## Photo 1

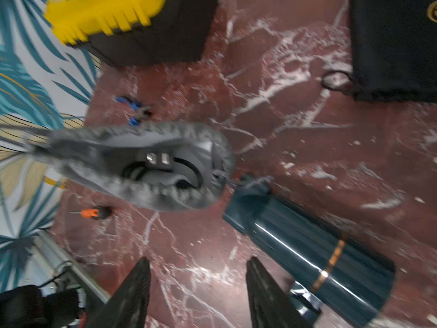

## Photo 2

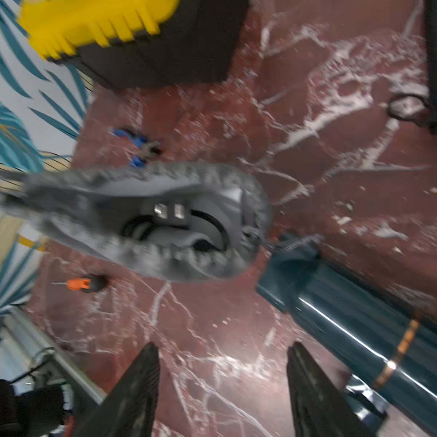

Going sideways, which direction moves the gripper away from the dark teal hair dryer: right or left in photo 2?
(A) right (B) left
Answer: (B) left
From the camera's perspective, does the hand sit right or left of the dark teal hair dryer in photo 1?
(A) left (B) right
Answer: (A) left
